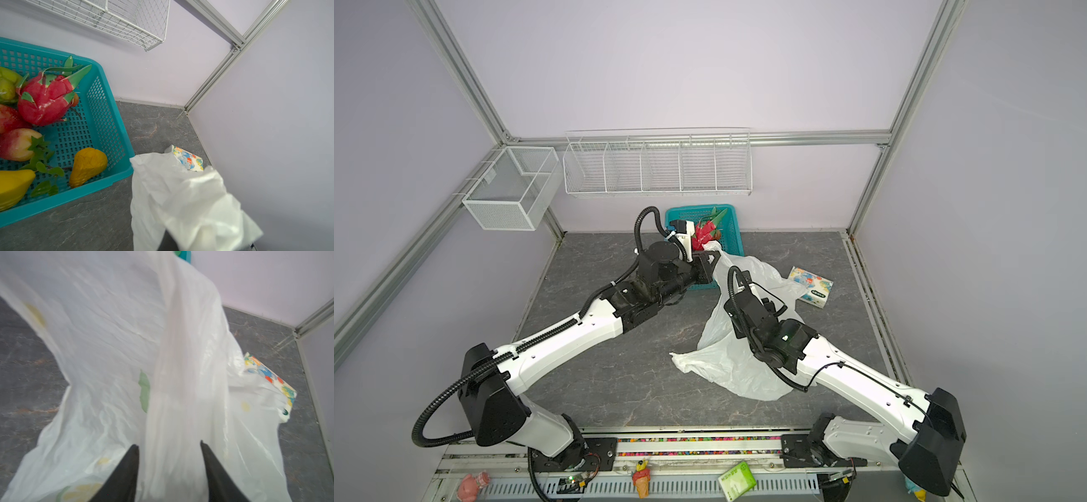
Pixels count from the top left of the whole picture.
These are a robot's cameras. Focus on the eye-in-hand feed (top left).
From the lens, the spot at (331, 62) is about 382 millimeters away.
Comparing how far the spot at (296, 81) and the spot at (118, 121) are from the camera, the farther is the spot at (296, 81).
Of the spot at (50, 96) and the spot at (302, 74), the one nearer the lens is the spot at (50, 96).
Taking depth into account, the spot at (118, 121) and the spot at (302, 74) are 609 millimeters apart.
